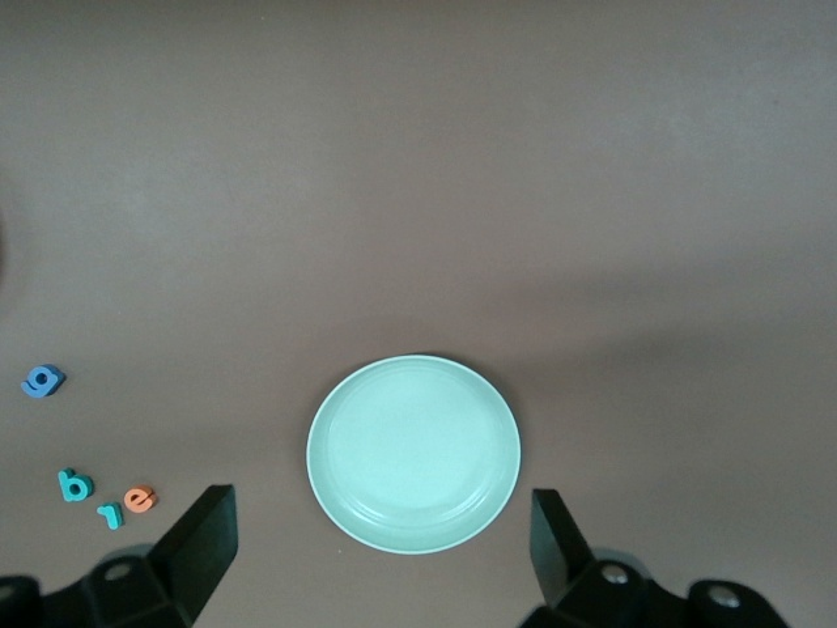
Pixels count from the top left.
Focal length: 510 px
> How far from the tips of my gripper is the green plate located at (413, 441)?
roughly 33.0 centimetres
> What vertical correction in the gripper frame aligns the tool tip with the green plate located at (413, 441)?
down by 9.8 centimetres
